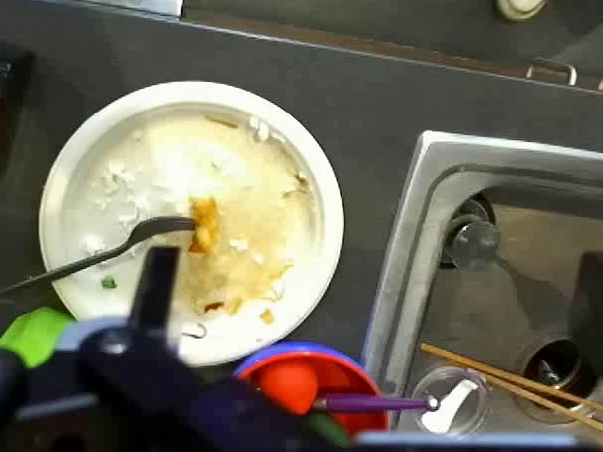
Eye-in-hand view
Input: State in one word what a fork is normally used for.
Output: Eating
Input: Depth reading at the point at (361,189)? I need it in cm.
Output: 57.1
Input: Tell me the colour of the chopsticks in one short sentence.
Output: The chopsticks are light brown.
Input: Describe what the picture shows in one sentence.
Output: A dirty white plate with food scraps and a dark fork sits on a dark counter beside a metal sink holding chopsticks and a clear container, with colourful bowls nearby.
